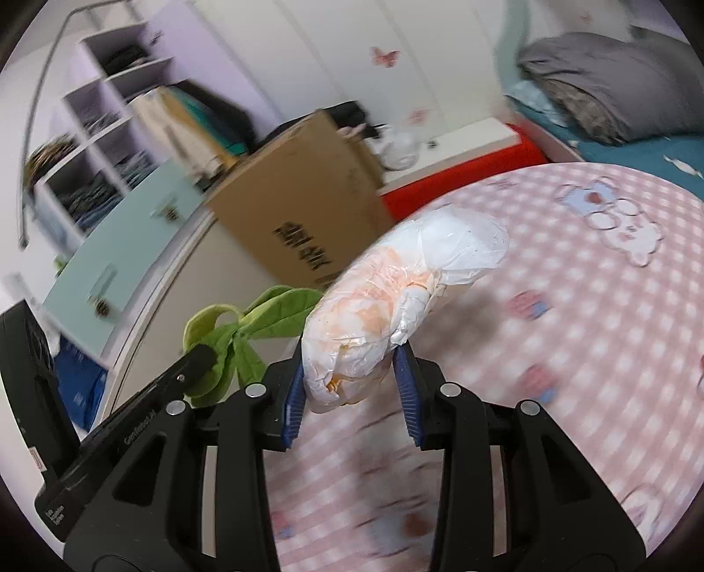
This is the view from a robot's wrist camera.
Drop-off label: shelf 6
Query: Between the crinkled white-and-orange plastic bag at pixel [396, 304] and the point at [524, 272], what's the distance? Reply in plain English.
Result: About 15.8 cm.
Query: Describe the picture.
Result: A black gripper holds a crinkled, whitish plastic bag over a pink checked surface with cartoon animals, with green leaves, a cardboard box, shelves of clothes and a grey pillow around it.
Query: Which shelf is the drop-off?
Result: Shelf 6
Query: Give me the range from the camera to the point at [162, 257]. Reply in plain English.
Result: Somewhere near 75.4 cm.
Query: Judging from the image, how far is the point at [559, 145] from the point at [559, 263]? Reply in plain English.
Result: It's about 91.6 cm.
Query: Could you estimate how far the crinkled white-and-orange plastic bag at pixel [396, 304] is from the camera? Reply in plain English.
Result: The crinkled white-and-orange plastic bag at pixel [396, 304] sits about 10.4 cm away.
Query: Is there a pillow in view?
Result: Yes, there is a grey pillow at the upper right.
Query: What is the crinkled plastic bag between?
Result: The crinkled plastic bag is between the gripper's two fingers.
